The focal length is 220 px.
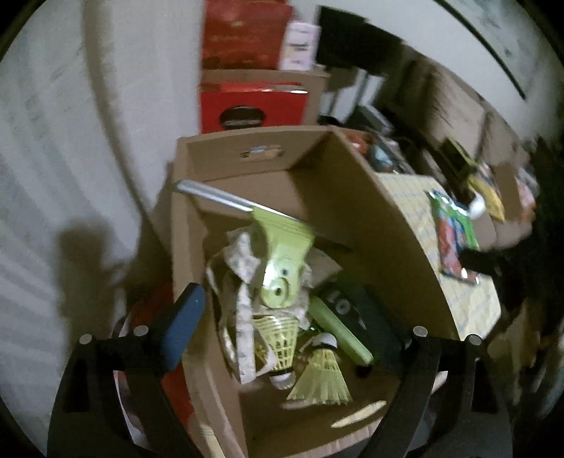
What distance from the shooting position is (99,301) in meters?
0.235

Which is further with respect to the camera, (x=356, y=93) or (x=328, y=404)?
(x=356, y=93)

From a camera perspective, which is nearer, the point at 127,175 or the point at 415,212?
the point at 127,175

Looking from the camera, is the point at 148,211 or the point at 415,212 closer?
the point at 148,211

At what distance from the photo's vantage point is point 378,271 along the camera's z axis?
0.851 ft

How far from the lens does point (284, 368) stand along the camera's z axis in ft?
0.585

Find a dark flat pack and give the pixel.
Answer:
[356,310]

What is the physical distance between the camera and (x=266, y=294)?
0.188 meters

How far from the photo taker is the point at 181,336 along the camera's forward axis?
2.98 inches

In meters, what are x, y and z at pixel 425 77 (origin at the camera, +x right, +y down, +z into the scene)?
(0.696, -0.716, 0.675)

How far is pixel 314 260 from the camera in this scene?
23.7 cm

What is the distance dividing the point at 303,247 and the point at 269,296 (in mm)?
60

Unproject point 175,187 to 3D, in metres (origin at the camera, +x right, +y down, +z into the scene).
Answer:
(-0.107, -0.041, 0.202)

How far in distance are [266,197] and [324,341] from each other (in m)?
0.216

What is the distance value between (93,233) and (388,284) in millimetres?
375

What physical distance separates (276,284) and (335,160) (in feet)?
0.688

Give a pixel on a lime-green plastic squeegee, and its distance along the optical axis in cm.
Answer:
[282, 254], 20.2 cm

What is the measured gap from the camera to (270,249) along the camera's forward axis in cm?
19.6

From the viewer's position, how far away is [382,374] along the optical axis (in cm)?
19.5

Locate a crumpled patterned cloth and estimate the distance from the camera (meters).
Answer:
(243, 282), 0.193 meters
